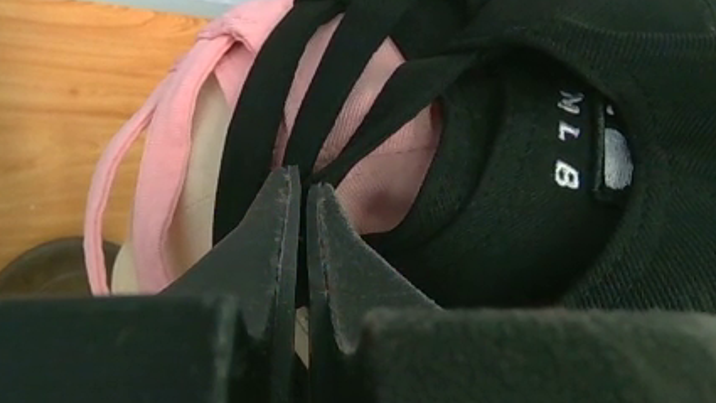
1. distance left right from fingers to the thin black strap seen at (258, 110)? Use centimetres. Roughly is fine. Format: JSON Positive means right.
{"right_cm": -1}
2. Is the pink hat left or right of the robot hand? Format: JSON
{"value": "left"}
